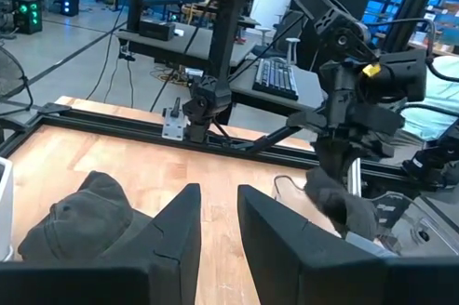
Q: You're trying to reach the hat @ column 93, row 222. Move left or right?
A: Left
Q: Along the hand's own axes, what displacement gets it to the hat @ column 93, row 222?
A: 5.4in to the left, 7.3in down, 9.6in forward
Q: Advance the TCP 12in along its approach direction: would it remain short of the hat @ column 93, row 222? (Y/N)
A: N
